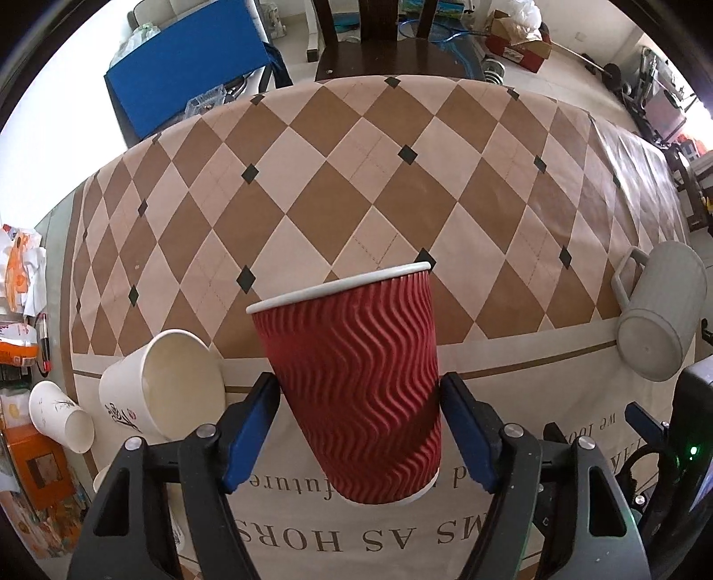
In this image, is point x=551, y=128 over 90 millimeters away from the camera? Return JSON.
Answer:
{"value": true}
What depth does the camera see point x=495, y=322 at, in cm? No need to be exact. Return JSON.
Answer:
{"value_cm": 17}
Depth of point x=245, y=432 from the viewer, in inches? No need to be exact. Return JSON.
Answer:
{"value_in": 3}
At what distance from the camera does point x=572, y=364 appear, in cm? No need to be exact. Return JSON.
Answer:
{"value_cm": 16}
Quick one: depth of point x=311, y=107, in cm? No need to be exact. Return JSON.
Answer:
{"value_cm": 18}
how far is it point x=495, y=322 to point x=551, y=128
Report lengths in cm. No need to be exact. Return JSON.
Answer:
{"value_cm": 21}
